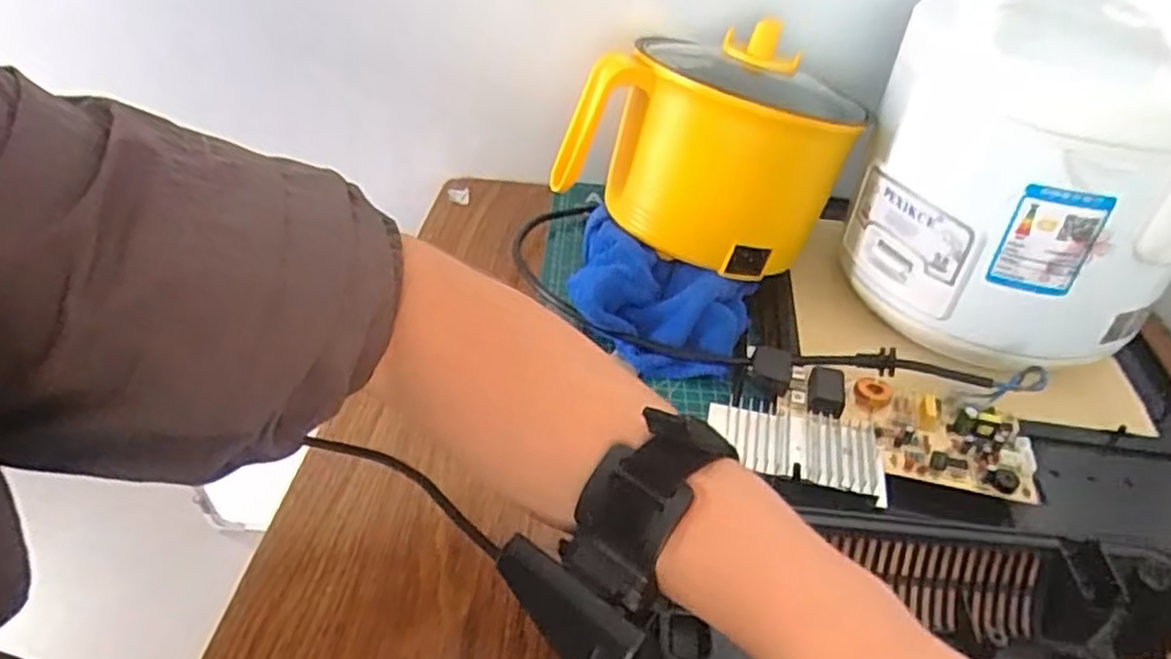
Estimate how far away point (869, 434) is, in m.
0.41
